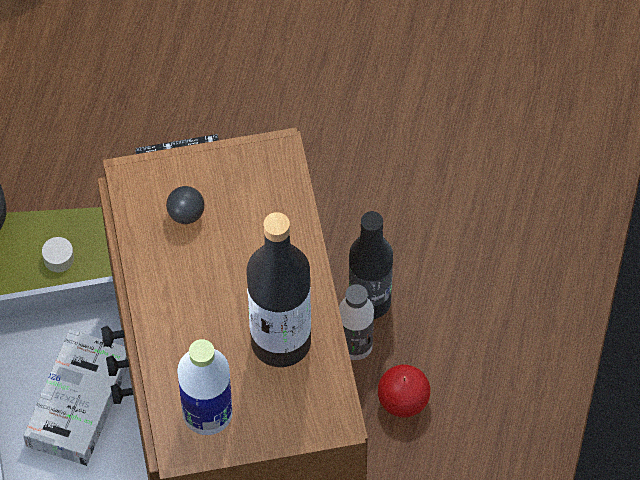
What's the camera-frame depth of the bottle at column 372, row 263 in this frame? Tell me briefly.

Somewhere near 368 cm.

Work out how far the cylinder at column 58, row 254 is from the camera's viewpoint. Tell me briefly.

Its depth is about 383 cm.

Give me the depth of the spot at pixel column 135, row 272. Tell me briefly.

Roughly 345 cm from the viewpoint.

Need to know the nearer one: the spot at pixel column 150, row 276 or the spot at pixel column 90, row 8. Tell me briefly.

Looks like the spot at pixel column 150, row 276.

